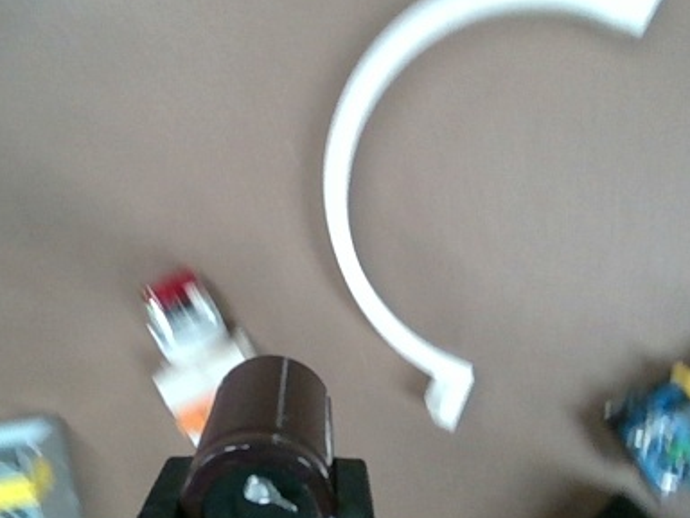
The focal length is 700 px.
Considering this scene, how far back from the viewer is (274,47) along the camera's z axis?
0.279 metres

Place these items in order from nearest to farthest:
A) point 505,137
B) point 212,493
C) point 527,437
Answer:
point 212,493, point 505,137, point 527,437

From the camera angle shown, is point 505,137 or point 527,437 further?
point 527,437

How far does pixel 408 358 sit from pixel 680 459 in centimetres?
11.7

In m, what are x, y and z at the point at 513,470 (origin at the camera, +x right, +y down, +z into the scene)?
(0.075, 0.094, 0.315)

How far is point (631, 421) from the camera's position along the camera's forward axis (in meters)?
0.296

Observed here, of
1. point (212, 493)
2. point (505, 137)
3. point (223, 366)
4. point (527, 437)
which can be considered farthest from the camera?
point (527, 437)

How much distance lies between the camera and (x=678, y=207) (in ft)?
0.982

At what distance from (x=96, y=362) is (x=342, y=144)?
142mm

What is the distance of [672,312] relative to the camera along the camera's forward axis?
0.307 m

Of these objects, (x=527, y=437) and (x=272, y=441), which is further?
(x=527, y=437)

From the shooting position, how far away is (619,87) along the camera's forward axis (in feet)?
0.950

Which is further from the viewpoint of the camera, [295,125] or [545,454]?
[545,454]

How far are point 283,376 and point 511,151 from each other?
6.58 inches

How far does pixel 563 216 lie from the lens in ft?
0.974

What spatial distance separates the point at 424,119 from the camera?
287mm

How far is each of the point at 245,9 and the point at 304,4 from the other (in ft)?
0.078

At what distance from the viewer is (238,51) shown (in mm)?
279

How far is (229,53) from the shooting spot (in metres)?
0.279

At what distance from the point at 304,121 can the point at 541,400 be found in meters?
0.159

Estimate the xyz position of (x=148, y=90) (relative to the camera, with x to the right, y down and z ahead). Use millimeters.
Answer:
(-80, -68, 279)

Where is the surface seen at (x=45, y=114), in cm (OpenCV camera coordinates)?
(-12.3, -5.9, 27.8)
